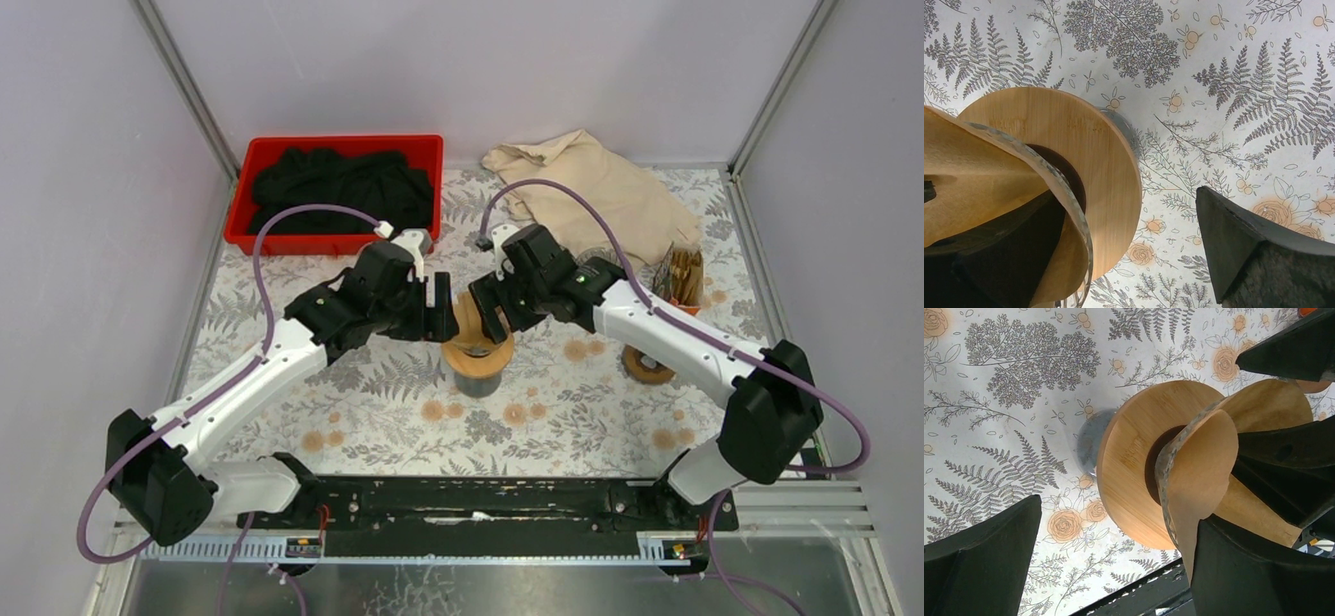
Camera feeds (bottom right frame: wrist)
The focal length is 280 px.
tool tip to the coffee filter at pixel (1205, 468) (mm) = 52
